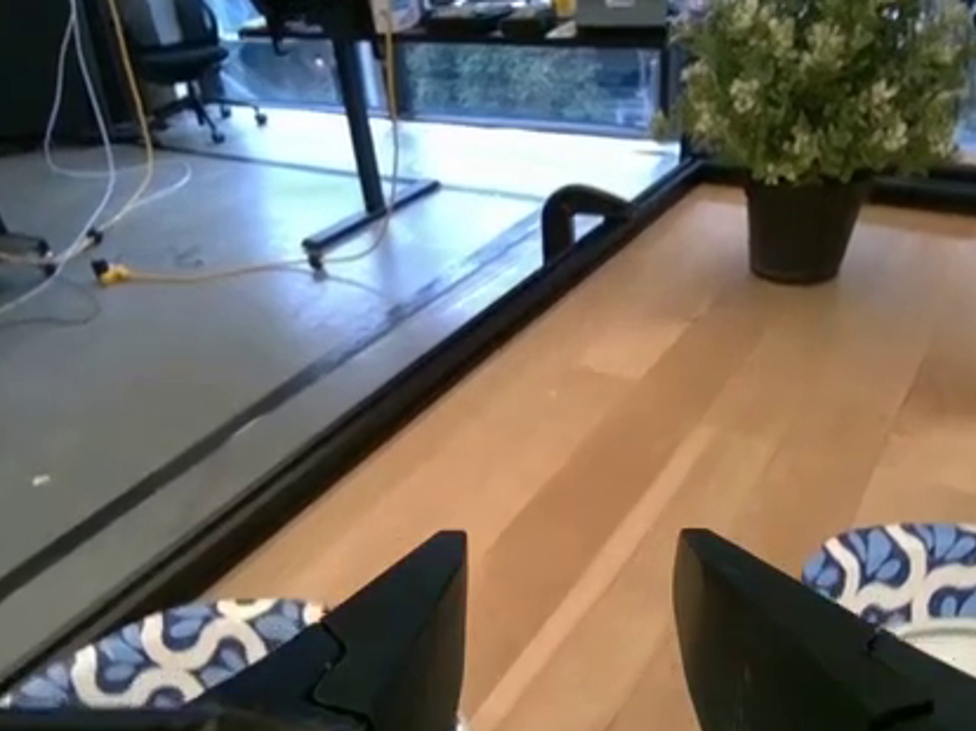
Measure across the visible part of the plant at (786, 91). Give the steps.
Physical span ≈ 16.2 cm
Edge pixels: (684, 91), (965, 91)
Span in pixels = 965 - 684 = 281 px
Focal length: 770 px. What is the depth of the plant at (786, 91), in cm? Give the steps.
Distance = focal length * physical span / span in pixels = 770 * 16.2 / 281 = 44.4 cm
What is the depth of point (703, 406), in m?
0.440
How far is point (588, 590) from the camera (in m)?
0.334
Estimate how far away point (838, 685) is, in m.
0.064
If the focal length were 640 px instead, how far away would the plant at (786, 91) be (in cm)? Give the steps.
Distance = focal length * physical span / span in pixels = 640 * 16.2 / 281 = 36.9 cm
